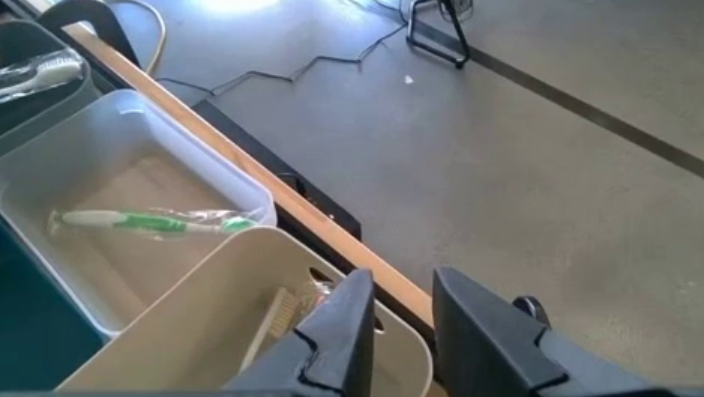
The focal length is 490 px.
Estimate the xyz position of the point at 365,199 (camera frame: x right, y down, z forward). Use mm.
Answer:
(43, 3, 1479)

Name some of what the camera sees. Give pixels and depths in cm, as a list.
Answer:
- green-handled brush [152,221]: 36.1 cm

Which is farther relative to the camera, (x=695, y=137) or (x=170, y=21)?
(x=170, y=21)

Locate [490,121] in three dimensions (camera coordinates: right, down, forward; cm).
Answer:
(47.7, -26.6, 165.7)

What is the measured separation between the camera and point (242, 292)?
30.9 cm

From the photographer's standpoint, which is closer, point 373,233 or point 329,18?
point 373,233

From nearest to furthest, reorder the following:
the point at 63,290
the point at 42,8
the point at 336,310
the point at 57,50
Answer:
1. the point at 336,310
2. the point at 63,290
3. the point at 57,50
4. the point at 42,8

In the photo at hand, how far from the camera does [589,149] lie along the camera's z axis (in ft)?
5.124

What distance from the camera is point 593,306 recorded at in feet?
4.067

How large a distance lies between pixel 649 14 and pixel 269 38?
5.273ft

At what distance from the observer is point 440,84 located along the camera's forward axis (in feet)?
5.815

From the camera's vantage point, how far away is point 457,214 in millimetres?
1432

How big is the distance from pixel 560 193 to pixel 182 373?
138.3cm

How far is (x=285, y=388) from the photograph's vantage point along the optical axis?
0.054 meters

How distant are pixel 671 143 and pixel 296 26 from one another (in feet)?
4.845

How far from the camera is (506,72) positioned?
1.806m

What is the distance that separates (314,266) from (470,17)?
78.40 inches

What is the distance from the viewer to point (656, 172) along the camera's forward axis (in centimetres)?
149.6
